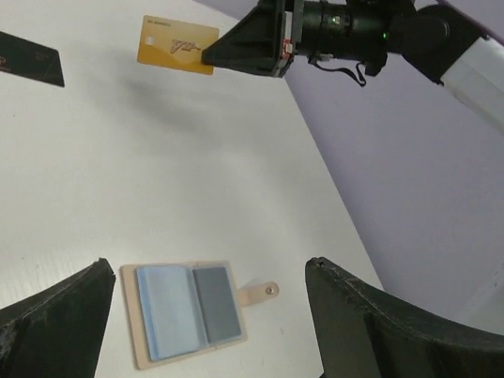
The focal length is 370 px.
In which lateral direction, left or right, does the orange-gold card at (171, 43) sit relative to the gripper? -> Left.
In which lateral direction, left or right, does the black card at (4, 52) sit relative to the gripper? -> Left.
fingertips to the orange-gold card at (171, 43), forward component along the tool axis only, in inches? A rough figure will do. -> 13 in.
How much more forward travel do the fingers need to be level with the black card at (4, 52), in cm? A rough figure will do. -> 30 cm.
